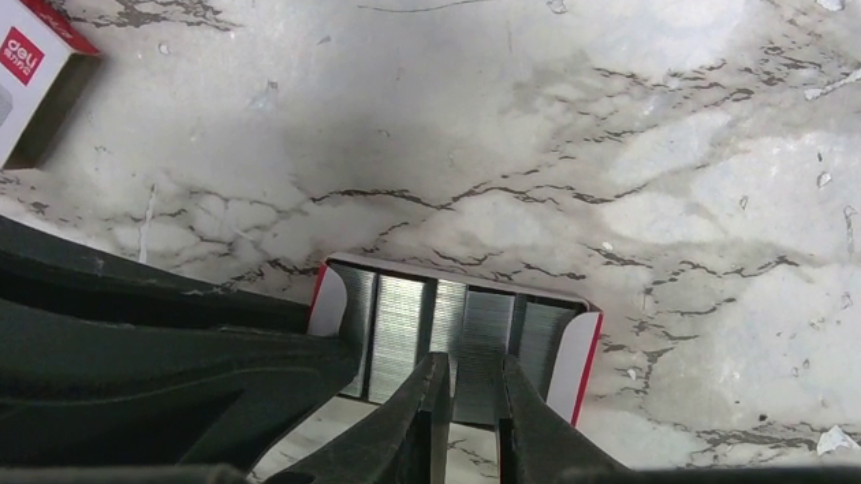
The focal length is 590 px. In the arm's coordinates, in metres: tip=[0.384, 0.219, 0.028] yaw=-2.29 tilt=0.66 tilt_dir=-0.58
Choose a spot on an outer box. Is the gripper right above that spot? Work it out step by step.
Outer box: at (3, 59)
Going straight down, the gripper lands at: (477, 361)
Error right in the picture ≈ -0.116 m
Error up in the picture ≈ 0.076 m
Picture right, in the arm's axes = (cos(yaw), sin(yaw)) = (cos(-2.29), sin(-2.29)) = (-0.659, -0.752)
Picture up, in the arm's axes = (-sin(yaw), cos(yaw)) = (0.752, -0.659)
Move = error right × picture right + error up × picture up = -0.116 × (-0.659, -0.752) + 0.076 × (0.752, -0.659) = (0.134, 0.037) m
Target = tip + move = (0.384, 0.219) + (0.134, 0.037) = (0.518, 0.256) m
Length of the move = √(0.134² + 0.037²) = 0.139 m
Lined up (within 0.02 m)? 0.139 ≥ 0.02, so no
